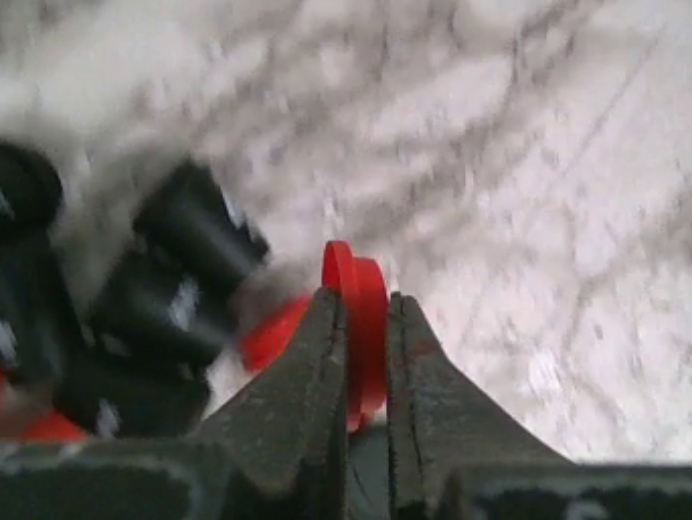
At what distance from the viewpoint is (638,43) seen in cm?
34.6

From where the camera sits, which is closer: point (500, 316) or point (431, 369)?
point (431, 369)

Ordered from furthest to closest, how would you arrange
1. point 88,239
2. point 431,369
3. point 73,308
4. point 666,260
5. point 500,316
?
point 666,260 > point 500,316 > point 88,239 > point 73,308 > point 431,369

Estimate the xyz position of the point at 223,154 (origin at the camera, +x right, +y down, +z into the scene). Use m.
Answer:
(-0.045, -0.039, 0.296)

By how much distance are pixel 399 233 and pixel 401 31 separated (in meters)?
0.09

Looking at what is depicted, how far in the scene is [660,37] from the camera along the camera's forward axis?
1.146 ft

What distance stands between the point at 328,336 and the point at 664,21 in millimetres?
303

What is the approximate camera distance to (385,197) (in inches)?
12.00

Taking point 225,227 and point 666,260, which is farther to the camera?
point 666,260

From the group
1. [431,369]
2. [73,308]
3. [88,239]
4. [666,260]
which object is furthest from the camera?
[666,260]

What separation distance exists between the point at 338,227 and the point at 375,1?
0.327 feet

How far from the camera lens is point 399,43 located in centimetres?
32.1

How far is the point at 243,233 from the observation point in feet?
0.87

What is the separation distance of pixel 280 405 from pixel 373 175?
220 mm

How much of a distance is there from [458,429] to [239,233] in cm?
18.9

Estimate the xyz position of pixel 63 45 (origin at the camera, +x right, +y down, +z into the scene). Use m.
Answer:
(-0.104, -0.079, 0.293)

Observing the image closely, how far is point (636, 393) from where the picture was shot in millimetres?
308

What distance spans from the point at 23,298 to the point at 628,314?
0.22 meters

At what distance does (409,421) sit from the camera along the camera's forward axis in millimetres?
88

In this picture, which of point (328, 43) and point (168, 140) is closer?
point (168, 140)

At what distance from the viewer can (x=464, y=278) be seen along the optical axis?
30.4 cm

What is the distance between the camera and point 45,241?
0.25 m

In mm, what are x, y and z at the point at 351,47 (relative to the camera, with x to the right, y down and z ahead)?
(2, -86, 316)
